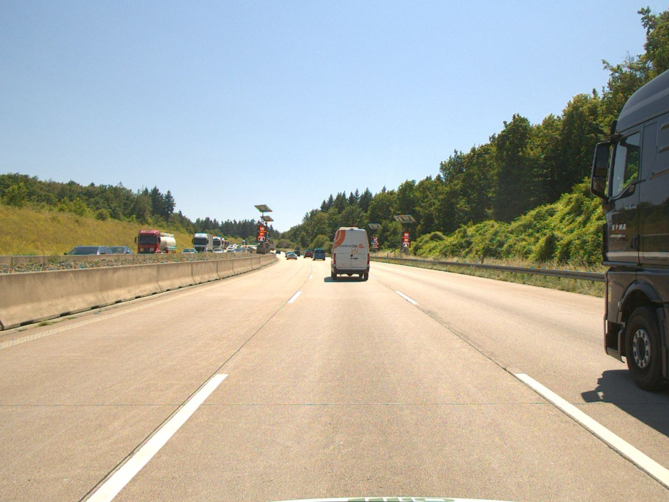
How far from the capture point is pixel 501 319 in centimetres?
1518

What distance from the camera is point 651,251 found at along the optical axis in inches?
290

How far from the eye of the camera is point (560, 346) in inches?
430

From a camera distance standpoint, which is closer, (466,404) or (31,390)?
(466,404)

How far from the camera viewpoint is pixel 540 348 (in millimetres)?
10615

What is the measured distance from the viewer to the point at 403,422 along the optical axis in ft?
20.0

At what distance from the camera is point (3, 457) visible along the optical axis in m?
5.20

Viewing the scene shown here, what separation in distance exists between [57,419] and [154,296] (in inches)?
678

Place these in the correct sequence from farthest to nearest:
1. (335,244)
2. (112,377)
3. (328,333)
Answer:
(335,244), (328,333), (112,377)

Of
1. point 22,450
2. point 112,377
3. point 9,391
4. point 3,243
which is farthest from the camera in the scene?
point 3,243

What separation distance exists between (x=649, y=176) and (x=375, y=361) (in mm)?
4227

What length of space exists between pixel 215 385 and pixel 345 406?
6.72ft

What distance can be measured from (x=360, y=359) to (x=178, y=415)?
3862 mm

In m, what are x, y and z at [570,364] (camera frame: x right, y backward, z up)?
(3.24, -9.14, -1.49)

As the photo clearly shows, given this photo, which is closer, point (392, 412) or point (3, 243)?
point (392, 412)

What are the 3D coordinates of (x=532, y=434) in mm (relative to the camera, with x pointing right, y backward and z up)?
(1646, -5565, -1452)

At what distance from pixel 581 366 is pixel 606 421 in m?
3.11

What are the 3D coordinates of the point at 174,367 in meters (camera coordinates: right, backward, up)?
(-2.12, -9.10, -1.48)

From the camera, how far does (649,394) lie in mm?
7136

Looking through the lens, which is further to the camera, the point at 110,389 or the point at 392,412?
the point at 110,389

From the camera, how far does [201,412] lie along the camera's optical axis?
655cm

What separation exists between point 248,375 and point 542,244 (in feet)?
116

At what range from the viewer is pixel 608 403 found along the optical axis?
6.82 m
